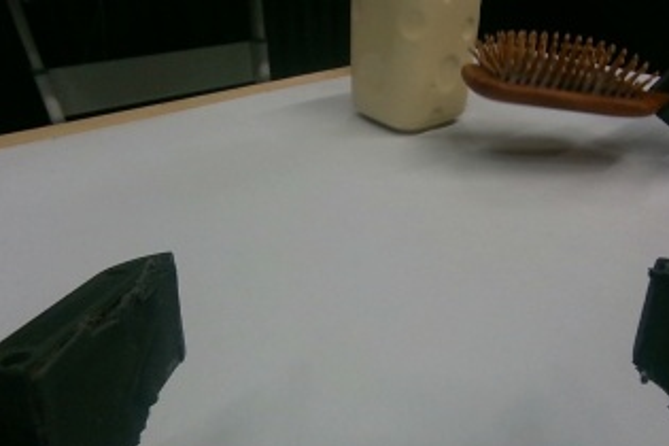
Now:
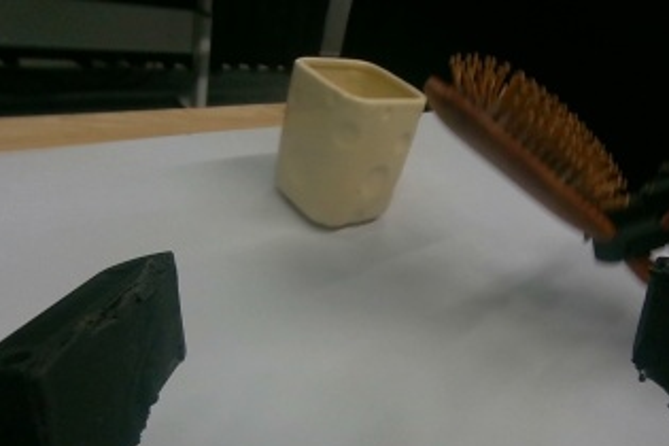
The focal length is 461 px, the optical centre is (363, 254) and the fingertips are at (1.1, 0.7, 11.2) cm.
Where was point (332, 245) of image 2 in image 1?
[413, 151]
